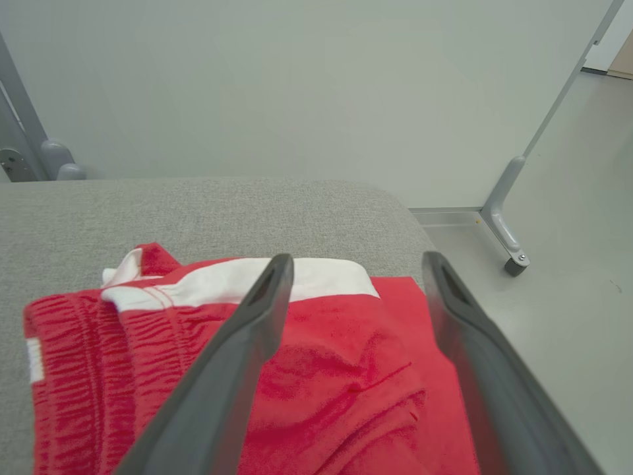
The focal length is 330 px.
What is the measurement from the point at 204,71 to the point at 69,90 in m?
0.187

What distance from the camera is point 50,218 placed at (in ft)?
0.852

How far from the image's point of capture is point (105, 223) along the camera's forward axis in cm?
26.5

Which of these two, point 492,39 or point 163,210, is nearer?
point 163,210

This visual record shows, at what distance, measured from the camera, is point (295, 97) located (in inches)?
19.77

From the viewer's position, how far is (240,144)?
548mm

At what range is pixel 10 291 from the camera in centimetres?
21.3

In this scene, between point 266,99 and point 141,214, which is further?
point 266,99

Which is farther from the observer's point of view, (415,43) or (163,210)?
(415,43)

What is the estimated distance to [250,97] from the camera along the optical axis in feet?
1.634

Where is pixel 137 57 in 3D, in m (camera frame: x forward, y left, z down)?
(0.448, 0.239, -0.242)

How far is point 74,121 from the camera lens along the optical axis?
50.0 centimetres

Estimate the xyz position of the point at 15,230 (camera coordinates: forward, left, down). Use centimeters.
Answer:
(24.8, 21.9, -0.5)

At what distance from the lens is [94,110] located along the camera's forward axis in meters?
0.492

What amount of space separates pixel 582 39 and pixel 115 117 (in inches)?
28.78

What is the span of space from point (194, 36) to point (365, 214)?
0.340m

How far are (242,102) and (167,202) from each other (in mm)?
273
